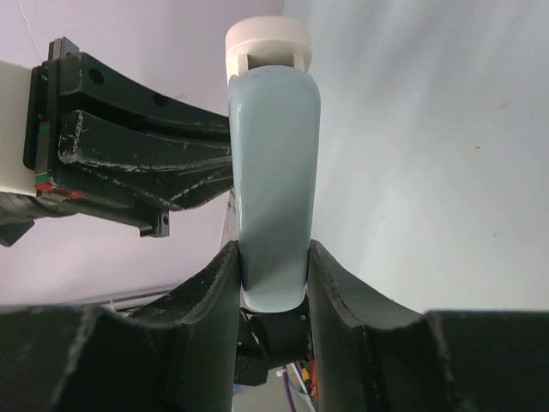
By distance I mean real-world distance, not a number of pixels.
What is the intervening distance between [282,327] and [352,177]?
186mm

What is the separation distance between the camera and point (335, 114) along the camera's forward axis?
34.1 cm

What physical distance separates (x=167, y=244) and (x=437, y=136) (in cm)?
55.3

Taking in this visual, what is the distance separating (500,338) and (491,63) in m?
0.224

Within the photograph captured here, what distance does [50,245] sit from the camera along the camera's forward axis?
580mm

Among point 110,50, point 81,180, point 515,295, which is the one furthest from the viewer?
point 110,50

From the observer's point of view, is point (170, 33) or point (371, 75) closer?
point (371, 75)

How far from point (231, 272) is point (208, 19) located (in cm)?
43.8

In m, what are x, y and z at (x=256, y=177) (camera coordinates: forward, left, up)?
(0.119, 0.007, 0.009)

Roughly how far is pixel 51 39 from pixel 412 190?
43.9 cm

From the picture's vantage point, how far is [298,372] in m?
0.422

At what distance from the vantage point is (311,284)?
0.436 feet

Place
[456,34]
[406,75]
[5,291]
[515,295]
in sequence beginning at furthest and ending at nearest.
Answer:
[5,291] > [406,75] > [456,34] > [515,295]

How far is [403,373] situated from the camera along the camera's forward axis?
0.047 meters

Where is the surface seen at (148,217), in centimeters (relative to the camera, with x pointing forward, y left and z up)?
(21.1, 8.1, -1.0)

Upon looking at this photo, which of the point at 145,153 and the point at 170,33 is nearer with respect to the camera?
the point at 145,153

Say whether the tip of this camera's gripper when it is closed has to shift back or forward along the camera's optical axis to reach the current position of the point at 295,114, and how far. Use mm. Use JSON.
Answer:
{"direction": "back", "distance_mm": 40}

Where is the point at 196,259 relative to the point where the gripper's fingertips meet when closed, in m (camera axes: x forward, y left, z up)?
(0.565, 0.171, -0.105)

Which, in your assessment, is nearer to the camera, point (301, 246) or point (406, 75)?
point (301, 246)

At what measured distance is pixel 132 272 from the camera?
0.681 m

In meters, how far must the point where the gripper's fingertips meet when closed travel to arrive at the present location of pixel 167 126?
0.088

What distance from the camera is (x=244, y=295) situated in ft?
0.464

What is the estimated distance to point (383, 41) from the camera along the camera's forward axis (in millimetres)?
276

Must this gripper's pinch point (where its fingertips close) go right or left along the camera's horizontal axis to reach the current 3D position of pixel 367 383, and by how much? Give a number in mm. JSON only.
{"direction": "right", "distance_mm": 18}

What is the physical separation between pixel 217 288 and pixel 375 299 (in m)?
0.041

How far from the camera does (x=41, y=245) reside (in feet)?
1.886

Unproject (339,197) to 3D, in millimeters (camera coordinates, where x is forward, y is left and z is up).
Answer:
(346, -65, 5)
